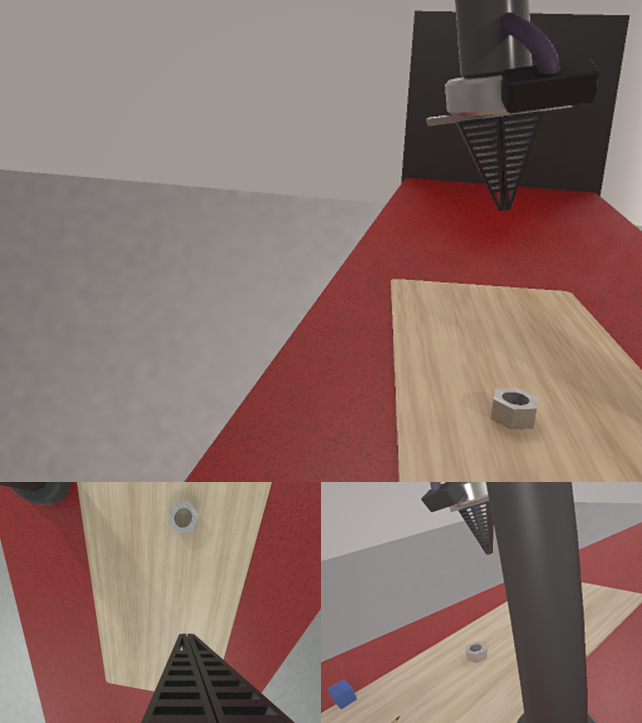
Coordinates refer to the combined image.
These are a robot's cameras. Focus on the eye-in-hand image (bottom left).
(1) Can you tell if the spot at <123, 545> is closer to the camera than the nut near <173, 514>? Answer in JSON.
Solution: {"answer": false}
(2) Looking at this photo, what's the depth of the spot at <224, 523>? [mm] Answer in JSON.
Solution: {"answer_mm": 210}
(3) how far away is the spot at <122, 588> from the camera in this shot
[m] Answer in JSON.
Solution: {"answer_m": 0.267}
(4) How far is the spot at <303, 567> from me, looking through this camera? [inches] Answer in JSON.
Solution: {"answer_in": 8.7}
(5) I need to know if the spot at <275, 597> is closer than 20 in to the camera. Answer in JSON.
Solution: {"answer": true}
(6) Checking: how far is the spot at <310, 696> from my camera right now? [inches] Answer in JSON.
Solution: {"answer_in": 47.2}
